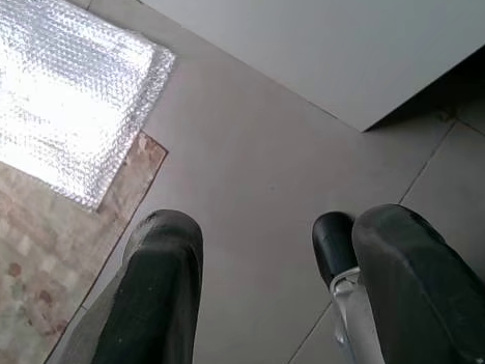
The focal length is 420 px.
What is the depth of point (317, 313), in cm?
68.1
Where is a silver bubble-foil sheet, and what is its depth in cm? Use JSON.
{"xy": [57, 86], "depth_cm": 69.3}
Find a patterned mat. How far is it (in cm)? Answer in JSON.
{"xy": [9, 272], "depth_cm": 75.3}
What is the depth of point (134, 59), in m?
0.671
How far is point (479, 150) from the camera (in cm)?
62.4
